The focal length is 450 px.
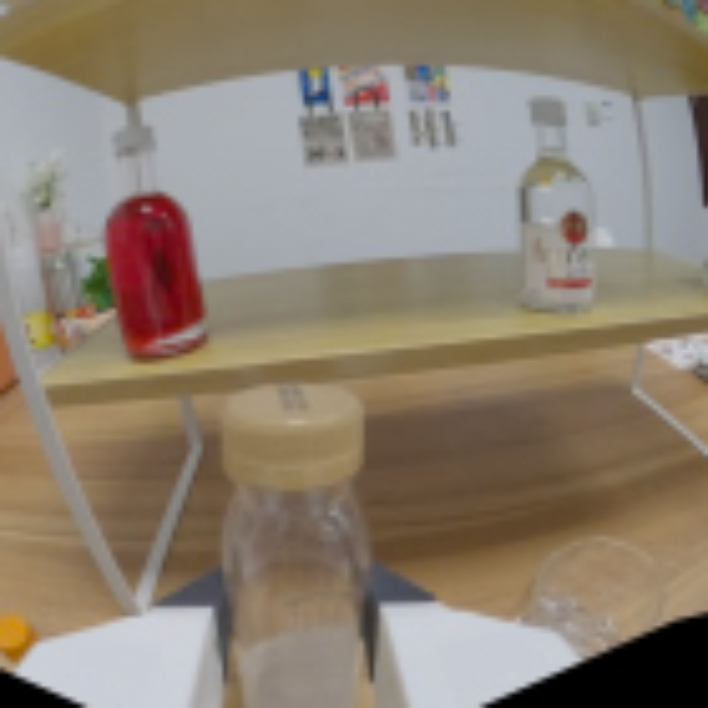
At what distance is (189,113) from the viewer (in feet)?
5.46

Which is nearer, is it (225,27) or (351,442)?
(351,442)

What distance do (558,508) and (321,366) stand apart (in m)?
0.23

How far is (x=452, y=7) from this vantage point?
175 millimetres

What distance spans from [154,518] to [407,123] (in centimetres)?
193.9

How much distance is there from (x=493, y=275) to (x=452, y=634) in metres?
0.23

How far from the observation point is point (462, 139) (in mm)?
1842

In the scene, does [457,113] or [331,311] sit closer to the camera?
[331,311]

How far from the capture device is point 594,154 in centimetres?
192.2

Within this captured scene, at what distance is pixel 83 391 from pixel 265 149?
1.88 m

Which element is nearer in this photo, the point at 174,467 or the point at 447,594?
the point at 447,594

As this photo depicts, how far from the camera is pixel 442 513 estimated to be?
0.984 ft

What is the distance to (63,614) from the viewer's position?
0.20 meters

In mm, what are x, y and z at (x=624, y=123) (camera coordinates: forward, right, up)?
(1872, 1608, 1270)

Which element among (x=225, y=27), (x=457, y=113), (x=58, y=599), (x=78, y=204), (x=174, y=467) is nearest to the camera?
(x=225, y=27)

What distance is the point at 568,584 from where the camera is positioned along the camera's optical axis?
0.17m

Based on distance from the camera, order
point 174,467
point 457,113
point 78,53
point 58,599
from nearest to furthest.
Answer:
point 78,53
point 58,599
point 174,467
point 457,113

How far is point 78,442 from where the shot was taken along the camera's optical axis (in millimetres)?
407

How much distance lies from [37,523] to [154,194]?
0.990 feet

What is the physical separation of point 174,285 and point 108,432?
348 mm

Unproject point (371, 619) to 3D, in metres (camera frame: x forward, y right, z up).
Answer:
(0.105, 0.007, -0.072)

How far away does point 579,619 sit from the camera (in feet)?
0.52

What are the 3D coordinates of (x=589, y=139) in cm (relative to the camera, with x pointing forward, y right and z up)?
(189.0, 130.3, 111.4)
